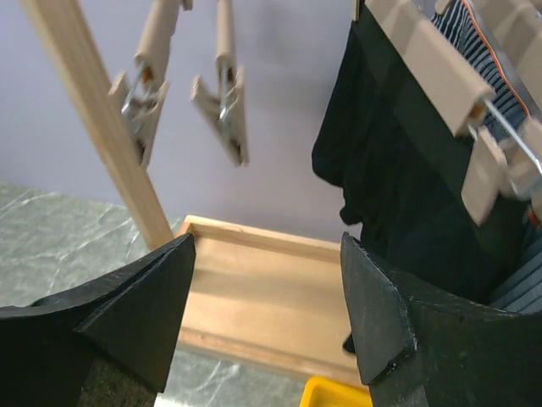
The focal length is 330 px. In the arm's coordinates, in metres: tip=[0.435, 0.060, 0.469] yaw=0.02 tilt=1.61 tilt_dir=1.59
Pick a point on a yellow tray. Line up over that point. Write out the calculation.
Yellow tray: at (323, 392)
Spot straight below the gripper: below the picture
Gap right in the picture ≈ 0.060 m
Gap up in the picture ≈ 0.030 m
Picture right, in the arm's axes = (cos(yaw), sin(yaw)) = (cos(0.02), sin(0.02)) = (1.000, 0.020)
Picture up, in the arm's axes = (-sin(yaw), cos(yaw)) = (-0.020, 1.000)
Move = gap right × picture right + gap up × picture up = 0.060 × (1.000, 0.020) + 0.030 × (-0.020, 1.000) = (0.059, 0.031) m
Goal = tip + move = (0.435, 0.060) + (0.059, 0.031) = (0.494, 0.091) m
Distance to move = √(0.059² + 0.031²) = 0.067 m
Lined up already (within 0.02 m)? 0.067 ≥ 0.02, so no
